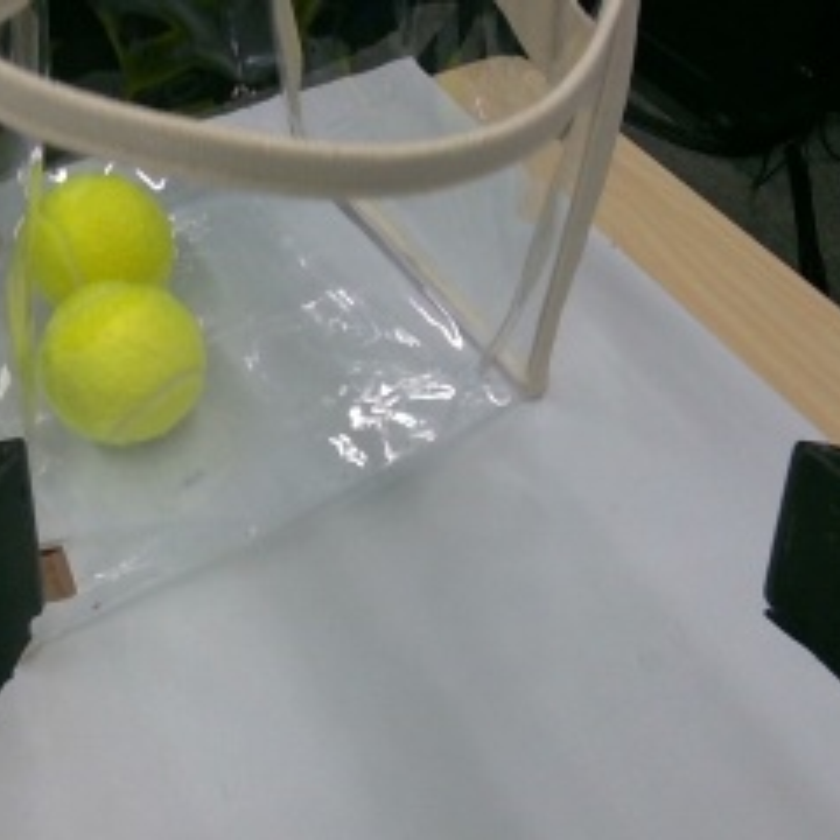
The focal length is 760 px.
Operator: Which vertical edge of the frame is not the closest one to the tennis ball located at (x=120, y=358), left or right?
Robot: Right.
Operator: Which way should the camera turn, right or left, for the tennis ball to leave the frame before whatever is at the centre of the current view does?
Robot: Right.
